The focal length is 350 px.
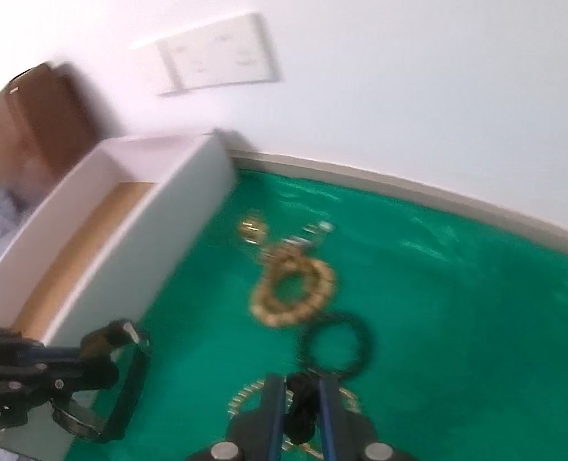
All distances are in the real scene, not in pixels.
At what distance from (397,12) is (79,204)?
0.609 meters

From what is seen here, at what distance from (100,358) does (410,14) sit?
35.5 centimetres

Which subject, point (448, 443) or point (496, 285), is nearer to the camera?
point (448, 443)

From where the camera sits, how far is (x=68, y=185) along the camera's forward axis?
1.840 feet

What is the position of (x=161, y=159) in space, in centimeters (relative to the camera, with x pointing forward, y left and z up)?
(56.1, 20.8, 12.6)

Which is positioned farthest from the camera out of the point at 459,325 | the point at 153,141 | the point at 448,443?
the point at 153,141

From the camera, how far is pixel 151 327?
1.252ft

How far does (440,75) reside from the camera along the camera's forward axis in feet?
0.926

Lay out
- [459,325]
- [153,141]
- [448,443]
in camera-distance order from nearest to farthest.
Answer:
[448,443] < [459,325] < [153,141]

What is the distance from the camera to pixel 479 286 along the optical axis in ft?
1.024

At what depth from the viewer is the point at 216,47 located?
0.389 metres

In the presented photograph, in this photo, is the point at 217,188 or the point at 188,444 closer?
the point at 188,444

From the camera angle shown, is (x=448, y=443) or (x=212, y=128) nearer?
(x=448, y=443)

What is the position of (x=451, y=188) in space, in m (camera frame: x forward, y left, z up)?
(0.358, -0.186, 0.053)

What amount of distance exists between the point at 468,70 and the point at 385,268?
0.733ft

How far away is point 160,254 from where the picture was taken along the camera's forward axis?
41.6 cm

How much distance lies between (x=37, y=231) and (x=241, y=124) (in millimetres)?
407

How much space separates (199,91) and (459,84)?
346 millimetres

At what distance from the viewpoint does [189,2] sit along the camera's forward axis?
0.360 meters

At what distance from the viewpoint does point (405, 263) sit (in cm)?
35.7

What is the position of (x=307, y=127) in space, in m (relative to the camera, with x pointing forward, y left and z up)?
(0.421, -0.028, 0.130)

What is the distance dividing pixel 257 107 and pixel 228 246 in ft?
0.611

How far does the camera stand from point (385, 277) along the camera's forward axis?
0.353 metres
